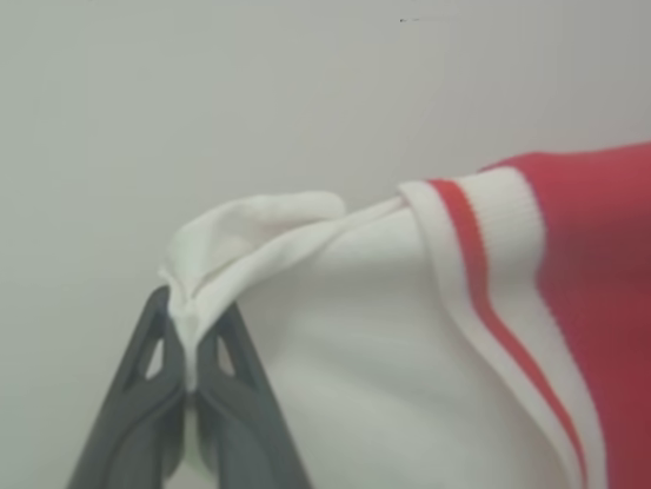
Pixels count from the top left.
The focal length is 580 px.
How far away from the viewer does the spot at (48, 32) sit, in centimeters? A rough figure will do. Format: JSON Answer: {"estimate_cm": 27}
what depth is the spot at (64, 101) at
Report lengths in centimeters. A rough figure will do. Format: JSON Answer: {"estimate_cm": 27}
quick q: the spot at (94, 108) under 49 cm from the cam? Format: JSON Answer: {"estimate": true}
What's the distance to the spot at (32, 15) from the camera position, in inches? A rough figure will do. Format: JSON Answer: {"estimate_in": 10}
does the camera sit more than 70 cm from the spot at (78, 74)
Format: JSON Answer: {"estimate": false}
